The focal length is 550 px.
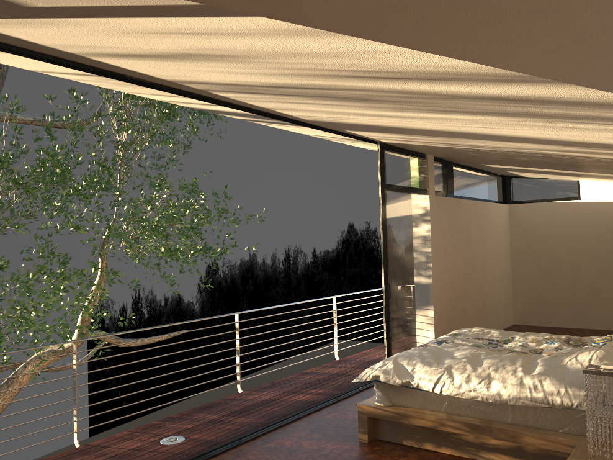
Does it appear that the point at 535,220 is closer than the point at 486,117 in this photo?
No

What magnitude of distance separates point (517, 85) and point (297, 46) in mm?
1052

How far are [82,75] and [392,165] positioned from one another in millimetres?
3307

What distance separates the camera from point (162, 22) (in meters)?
2.14

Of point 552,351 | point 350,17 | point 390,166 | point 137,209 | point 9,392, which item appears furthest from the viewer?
point 9,392

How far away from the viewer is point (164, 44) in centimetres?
250

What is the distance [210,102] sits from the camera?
4029mm

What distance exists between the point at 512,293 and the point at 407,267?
3.58m

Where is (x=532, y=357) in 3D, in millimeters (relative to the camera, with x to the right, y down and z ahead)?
(1591, 897, 3769)

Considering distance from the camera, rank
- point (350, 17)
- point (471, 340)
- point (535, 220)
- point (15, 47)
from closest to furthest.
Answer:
point (350, 17), point (15, 47), point (471, 340), point (535, 220)

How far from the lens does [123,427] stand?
28.8 meters

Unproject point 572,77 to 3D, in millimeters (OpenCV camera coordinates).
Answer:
(1141, -656, 2273)

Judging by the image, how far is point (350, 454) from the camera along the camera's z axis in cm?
373

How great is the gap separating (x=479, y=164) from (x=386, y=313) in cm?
282

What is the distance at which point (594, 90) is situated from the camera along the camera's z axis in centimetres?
241

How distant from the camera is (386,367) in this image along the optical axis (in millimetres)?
3896

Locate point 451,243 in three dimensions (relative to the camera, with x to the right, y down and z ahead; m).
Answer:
(1.88, 0.18, 6.99)

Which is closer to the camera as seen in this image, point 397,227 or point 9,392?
point 397,227

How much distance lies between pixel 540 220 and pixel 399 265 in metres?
3.79

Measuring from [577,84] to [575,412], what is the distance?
191 centimetres

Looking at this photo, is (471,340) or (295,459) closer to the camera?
(295,459)

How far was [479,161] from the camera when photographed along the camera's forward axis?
6.81 m

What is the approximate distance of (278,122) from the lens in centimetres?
505
